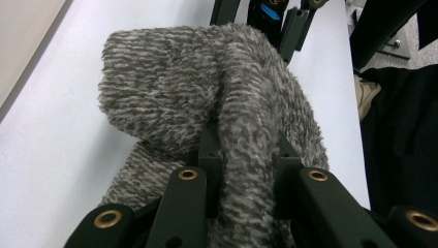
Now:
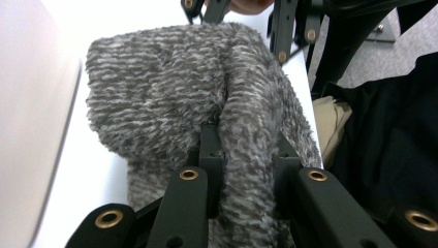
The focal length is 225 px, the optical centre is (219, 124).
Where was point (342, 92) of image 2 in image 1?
[370, 70]
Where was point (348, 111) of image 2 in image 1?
[376, 88]
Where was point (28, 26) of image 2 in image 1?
out of view
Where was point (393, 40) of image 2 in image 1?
[408, 57]
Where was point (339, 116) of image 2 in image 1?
[365, 92]
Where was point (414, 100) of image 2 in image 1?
out of view
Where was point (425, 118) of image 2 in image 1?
out of view
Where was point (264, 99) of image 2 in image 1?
moved
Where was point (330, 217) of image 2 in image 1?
on the gripper
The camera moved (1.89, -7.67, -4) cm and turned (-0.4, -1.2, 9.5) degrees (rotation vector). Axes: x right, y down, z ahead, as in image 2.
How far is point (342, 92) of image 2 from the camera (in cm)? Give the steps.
Same point in image 1: (370, 70)
Lens distortion: small
Corrected for the turn = (370, 70) rotated by (0.4, 1.2, -9.5) degrees = (366, 43)
Parallax in y = 43 - 92 = -49 px
Pixels from centre = 43 - 124 = -81 px
Depth = (focal length * move down - pixels from centre * move ahead) / parallax = (225 * (-7.67) - (-81) * (-4)) / (-49) = (-1725.75 - 324) / (-49) = -2049.75 / (-49) = 41.8 cm
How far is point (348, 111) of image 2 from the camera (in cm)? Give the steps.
Same point in image 1: (376, 88)
Lens distortion: small
Corrected for the turn = (376, 88) rotated by (0.4, 1.2, -9.5) degrees = (375, 60)
Parallax in y = 60 - 111 = -51 px
Pixels from centre = 60 - 124 = -64 px
Depth = (focal length * move down - pixels from centre * move ahead) / parallax = (225 * (-7.67) - (-64) * (-4)) / (-51) = (-1725.75 - 256) / (-51) = -1981.75 / (-51) = 38.9 cm
